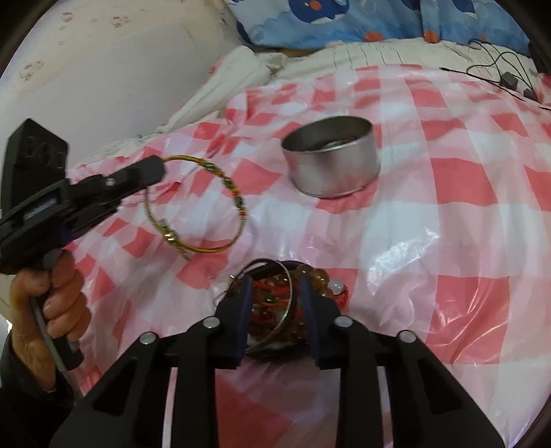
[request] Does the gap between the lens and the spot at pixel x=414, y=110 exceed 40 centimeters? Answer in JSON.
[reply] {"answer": false}
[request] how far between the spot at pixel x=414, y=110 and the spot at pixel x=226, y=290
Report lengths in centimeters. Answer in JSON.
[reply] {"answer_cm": 32.5}
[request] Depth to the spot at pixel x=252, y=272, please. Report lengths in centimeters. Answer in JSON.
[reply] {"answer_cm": 15.2}
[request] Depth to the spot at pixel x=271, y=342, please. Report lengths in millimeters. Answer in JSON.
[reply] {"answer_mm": 113}
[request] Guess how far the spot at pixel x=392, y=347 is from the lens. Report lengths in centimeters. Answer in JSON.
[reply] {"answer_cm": 6.6}
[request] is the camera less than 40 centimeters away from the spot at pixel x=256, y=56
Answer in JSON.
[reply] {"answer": false}
